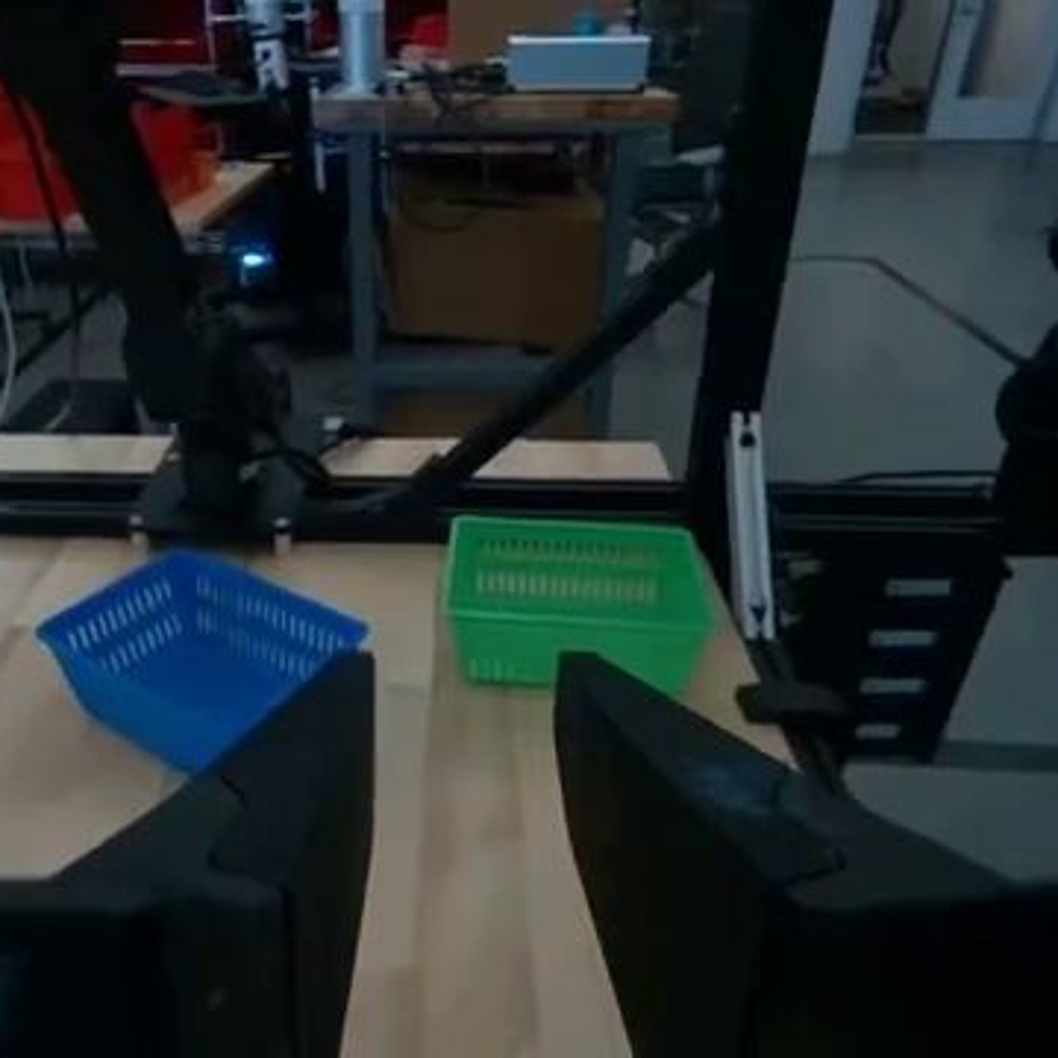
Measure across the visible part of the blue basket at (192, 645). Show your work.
Actual size ~ 12.1 cm
Edge pixels: (99, 716), (266, 582)
Size in pixels = sqrt((266 - 99)**2 + (716 - 582)**2) = 214 px
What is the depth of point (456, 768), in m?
0.512
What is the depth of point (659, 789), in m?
0.077
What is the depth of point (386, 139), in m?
2.049
